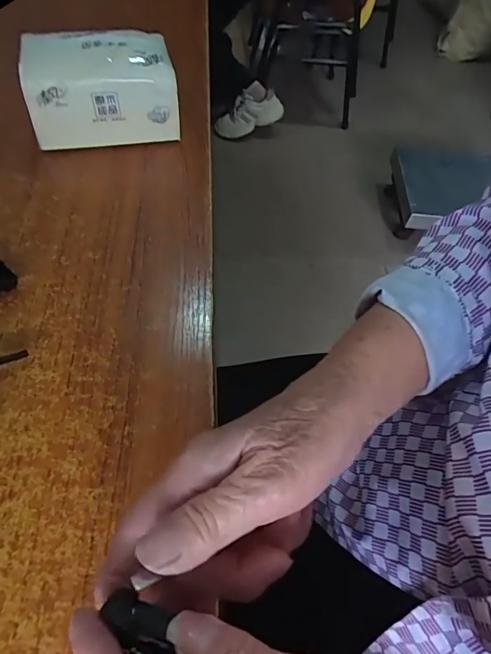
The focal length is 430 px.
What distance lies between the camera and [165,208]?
1.262 feet

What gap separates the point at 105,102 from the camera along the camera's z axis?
0.385 metres

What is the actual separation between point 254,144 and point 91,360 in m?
1.341

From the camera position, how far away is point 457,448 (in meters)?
0.255

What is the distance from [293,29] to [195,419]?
1422mm

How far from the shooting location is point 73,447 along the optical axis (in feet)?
0.848

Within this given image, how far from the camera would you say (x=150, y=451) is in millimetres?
260

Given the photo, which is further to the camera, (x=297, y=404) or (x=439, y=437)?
(x=439, y=437)

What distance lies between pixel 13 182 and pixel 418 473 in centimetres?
40.9

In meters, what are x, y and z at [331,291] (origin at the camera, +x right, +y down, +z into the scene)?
(0.252, -0.105, 1.245)

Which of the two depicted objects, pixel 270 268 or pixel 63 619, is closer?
pixel 63 619

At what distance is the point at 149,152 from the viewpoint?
0.426 m

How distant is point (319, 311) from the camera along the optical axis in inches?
50.38

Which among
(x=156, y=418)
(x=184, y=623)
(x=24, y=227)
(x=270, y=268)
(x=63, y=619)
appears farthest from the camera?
(x=270, y=268)

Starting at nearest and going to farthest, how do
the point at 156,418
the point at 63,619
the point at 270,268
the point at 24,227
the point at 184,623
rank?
1. the point at 184,623
2. the point at 63,619
3. the point at 156,418
4. the point at 24,227
5. the point at 270,268

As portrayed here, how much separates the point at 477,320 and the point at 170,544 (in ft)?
0.700

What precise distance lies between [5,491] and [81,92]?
12.91 inches

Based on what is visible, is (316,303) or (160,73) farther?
(316,303)

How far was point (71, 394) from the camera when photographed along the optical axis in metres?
0.277

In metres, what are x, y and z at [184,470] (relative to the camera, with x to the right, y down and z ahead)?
(-0.026, 0.062, 0.183)

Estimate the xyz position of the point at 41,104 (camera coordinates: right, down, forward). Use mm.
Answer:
(-178, -194, 372)

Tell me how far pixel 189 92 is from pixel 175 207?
168 millimetres

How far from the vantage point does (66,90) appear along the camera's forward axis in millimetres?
370
